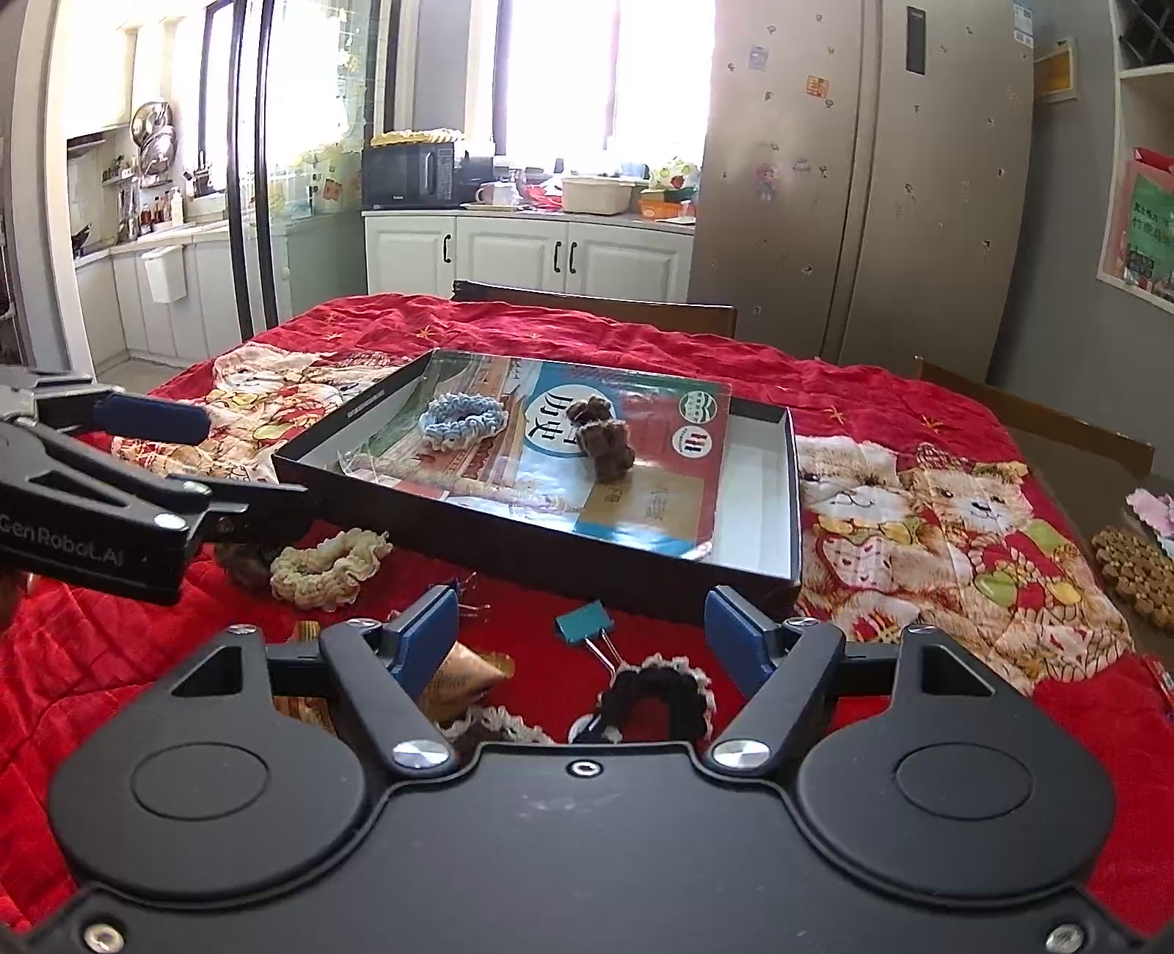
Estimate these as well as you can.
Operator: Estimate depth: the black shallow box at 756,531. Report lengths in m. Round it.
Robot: Somewhere near 0.34m.
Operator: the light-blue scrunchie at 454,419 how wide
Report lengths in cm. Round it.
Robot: My estimate is 7cm.
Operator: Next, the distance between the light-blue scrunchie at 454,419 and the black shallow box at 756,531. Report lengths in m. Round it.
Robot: I'd say 0.24m.
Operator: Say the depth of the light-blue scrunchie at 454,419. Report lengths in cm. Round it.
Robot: Around 42cm.
